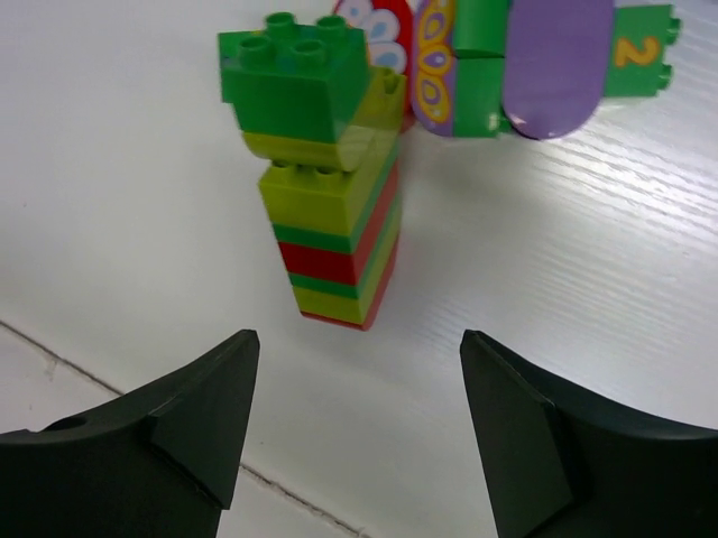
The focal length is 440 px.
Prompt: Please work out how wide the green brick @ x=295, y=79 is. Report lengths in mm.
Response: 44

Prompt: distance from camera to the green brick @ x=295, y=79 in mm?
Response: 114

